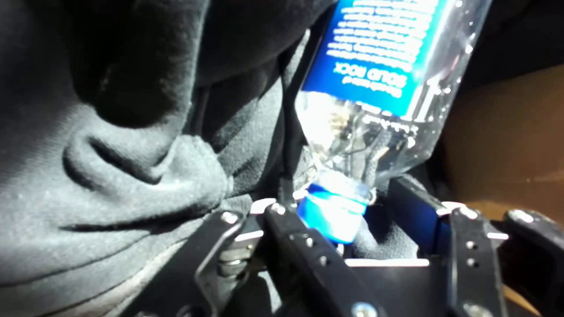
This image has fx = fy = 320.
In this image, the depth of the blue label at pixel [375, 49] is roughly 5 inches.
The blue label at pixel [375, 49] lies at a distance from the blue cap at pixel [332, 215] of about 3 inches.
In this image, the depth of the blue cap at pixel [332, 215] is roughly 5 inches.
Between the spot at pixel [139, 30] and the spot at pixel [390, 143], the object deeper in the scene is the spot at pixel [390, 143].
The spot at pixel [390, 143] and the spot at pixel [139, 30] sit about 4 inches from each other.
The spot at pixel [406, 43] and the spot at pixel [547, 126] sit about 4 inches from each other.
